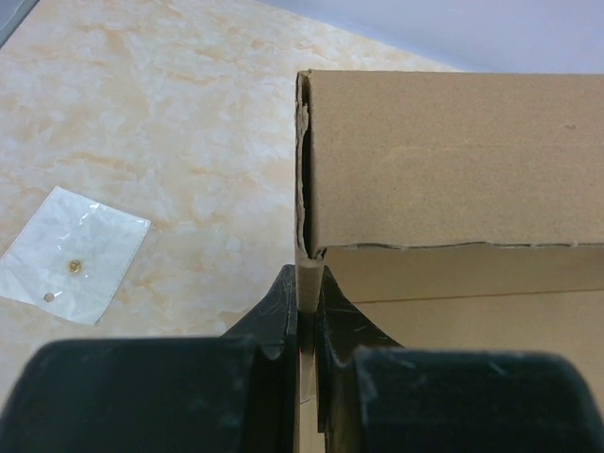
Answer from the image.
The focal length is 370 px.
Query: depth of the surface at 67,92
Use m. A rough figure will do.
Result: around 0.40 metres
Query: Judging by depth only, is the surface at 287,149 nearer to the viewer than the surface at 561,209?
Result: no
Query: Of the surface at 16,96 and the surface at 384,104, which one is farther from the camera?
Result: the surface at 16,96
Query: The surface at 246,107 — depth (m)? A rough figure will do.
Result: around 0.45 metres
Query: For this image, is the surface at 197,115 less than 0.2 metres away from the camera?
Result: no
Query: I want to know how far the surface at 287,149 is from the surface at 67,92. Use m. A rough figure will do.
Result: around 0.25 metres
